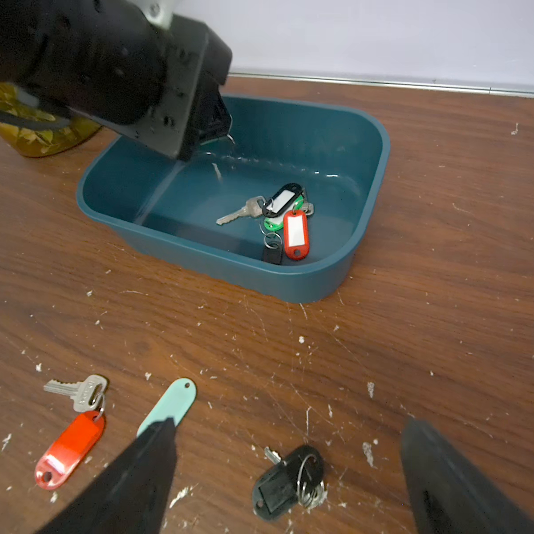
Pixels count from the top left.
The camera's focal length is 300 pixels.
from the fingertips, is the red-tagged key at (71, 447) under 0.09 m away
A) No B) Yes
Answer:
A) No
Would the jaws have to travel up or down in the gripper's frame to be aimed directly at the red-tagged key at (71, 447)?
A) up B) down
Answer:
B) down
